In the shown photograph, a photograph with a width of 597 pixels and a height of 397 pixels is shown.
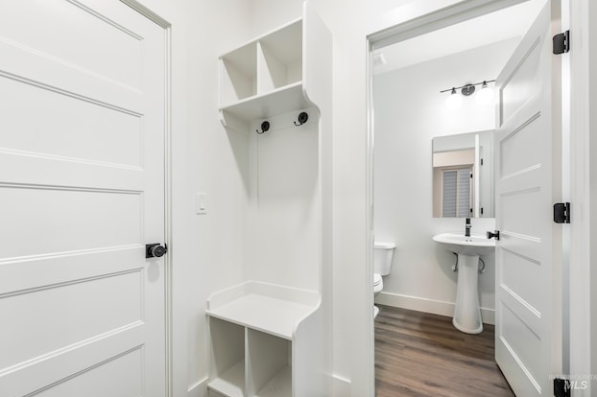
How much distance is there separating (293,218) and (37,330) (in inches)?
47.2

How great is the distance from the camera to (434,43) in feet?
7.91

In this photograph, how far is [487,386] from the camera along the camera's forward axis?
1.59m

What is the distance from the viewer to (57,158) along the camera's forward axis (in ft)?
3.10

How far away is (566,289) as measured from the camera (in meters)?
1.10

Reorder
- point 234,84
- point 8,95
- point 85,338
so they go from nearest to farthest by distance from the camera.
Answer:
point 8,95 → point 85,338 → point 234,84

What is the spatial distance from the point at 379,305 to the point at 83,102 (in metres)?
3.14

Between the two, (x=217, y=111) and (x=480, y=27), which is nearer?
(x=217, y=111)

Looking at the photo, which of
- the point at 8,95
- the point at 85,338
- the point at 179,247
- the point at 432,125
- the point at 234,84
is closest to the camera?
the point at 8,95

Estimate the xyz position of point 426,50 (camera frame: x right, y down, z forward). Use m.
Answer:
(1.30, -1.50, 2.51)

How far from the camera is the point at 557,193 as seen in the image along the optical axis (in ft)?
3.62

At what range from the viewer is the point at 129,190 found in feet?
3.73

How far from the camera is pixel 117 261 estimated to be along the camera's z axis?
1.10 metres

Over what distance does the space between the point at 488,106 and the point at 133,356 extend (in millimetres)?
3367

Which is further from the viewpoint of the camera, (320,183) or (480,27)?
(480,27)

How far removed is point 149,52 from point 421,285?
305 centimetres

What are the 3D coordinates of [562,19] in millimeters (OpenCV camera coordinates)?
(1200, -812, 1128)

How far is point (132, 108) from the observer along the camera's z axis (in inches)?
45.4

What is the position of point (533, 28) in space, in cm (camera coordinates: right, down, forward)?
(122, -89, 130)

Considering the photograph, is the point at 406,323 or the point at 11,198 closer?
the point at 11,198

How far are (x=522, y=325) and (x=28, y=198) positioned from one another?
7.84 ft

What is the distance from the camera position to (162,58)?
1271 mm

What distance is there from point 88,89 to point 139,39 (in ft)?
1.21
